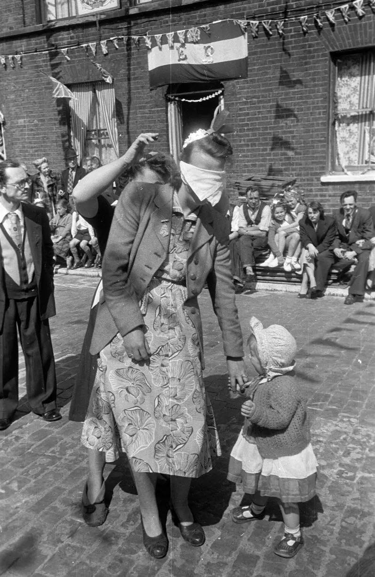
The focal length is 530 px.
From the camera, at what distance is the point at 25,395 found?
15.7 ft

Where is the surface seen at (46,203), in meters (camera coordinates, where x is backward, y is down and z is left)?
(-11.34, -1.83, 3.04)

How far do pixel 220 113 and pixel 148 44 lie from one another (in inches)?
354

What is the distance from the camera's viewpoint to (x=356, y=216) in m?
8.48

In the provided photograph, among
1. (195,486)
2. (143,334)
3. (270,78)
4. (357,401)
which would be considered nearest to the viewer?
(143,334)

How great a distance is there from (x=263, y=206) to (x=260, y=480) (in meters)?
7.10

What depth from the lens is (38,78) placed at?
39.0ft

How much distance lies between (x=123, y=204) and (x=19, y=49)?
1103 cm

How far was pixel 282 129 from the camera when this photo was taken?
998cm

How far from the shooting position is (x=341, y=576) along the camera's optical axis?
99.9 inches

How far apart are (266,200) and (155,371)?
26.2 feet

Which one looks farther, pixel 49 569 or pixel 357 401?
pixel 357 401

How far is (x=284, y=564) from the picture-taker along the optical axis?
2623mm

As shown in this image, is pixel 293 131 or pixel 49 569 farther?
pixel 293 131

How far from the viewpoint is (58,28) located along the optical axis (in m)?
11.6

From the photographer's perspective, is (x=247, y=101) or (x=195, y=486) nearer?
(x=195, y=486)

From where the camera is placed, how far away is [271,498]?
318 centimetres

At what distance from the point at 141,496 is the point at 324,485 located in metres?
1.27

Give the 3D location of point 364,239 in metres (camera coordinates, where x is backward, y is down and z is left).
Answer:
(-8.43, -0.78, -2.83)

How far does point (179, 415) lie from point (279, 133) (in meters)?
8.48

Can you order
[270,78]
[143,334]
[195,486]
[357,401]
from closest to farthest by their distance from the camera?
[143,334]
[195,486]
[357,401]
[270,78]

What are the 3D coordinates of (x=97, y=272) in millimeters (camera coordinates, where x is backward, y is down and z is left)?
(-10633, -323, 1823)

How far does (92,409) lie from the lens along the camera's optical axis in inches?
109
